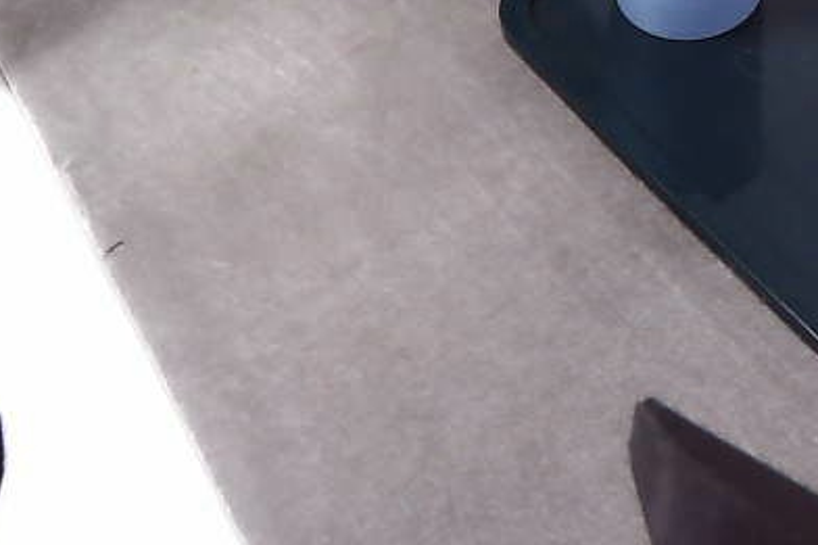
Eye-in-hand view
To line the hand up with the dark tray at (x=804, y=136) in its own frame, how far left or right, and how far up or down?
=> It's 17.7 cm right and 2.8 cm down in the gripper's frame.
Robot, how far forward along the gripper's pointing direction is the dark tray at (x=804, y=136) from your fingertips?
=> Approximately 22.5 cm.
